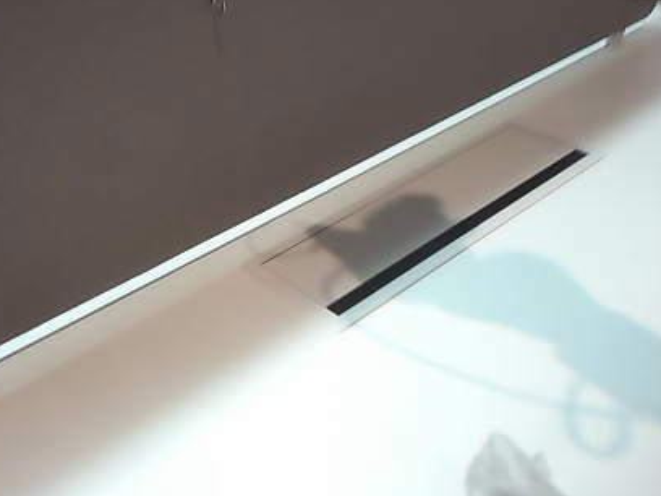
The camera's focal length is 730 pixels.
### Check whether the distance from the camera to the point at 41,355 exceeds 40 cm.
yep

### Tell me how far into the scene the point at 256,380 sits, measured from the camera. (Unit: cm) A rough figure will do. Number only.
52

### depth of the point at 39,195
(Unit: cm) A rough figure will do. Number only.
48

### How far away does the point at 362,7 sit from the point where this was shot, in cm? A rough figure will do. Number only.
63

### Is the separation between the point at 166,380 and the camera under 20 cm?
nope

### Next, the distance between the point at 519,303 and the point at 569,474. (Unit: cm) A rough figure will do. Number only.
16

